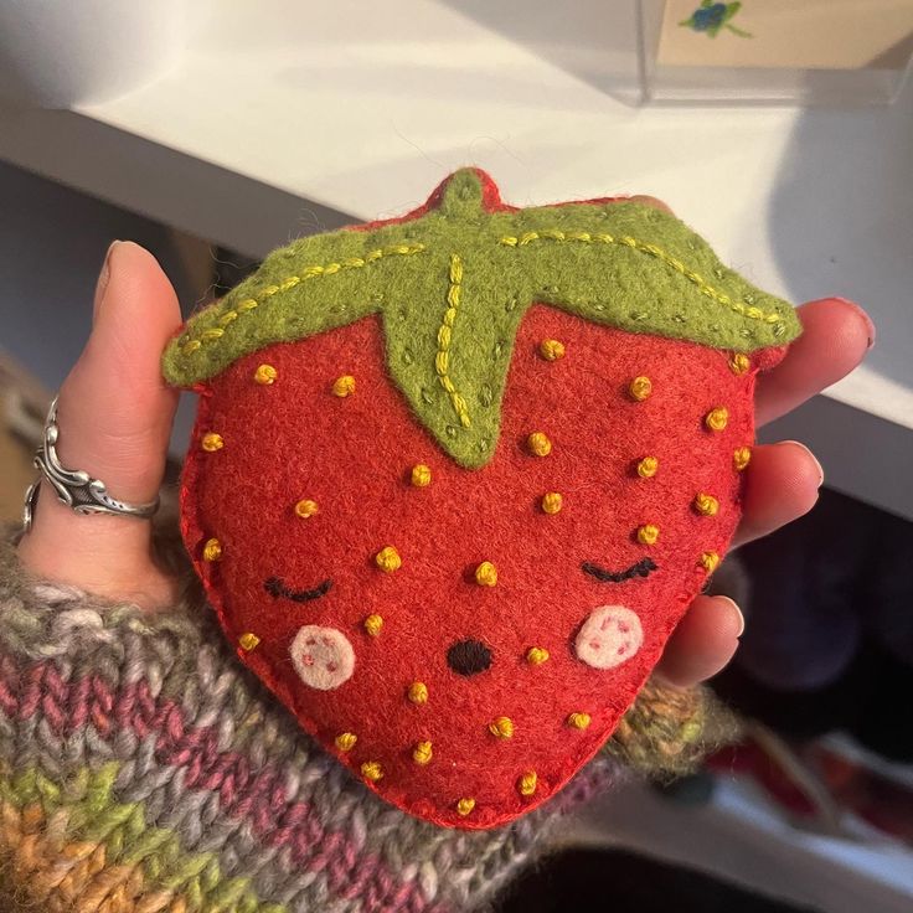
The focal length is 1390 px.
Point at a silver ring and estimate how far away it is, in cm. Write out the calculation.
Position in the image: (75, 484)
Edge pixels: (35, 457), (146, 519)
Span in pixels = √((146 − 35)² + (519 − 457)²) = 127 px
Real span ≈ 2.2 cm
Depth = focal length × real span / span in pixels = 1390 × 2.2 / 127 = 24.1 cm
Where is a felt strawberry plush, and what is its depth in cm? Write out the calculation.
Position in the image: (472, 481)
Edge pixels: (333, 749), (615, 204)
Span in pixels = √((615 − 333)² + (749 − 204)²) = 614 px
Real span ≈ 9.3 cm
Depth = focal length × real span / span in pixels = 1390 × 9.3 / 614 = 21.1 cm
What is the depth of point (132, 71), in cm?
27.9
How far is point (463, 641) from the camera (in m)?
0.210
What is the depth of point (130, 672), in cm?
22.7
